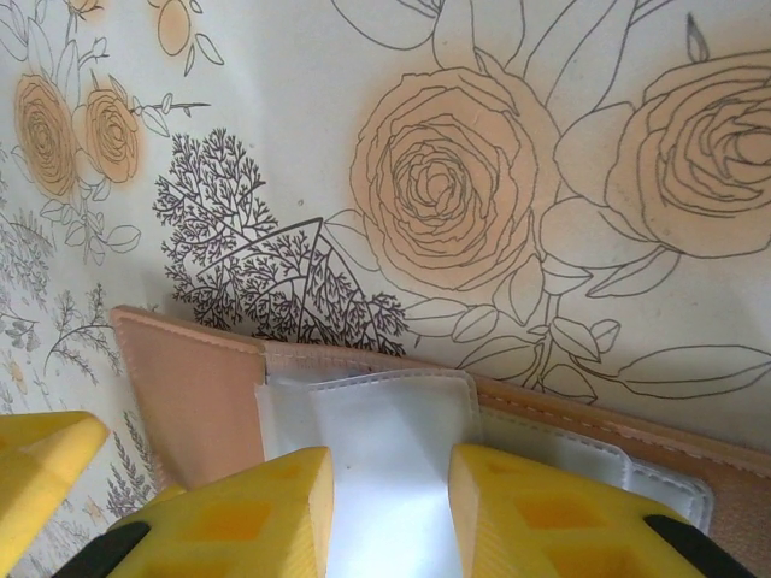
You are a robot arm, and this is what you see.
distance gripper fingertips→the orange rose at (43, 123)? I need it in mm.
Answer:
158
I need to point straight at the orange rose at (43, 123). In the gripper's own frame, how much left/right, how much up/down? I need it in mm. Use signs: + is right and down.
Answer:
-114, -56
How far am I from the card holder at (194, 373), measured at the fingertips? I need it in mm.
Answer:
66
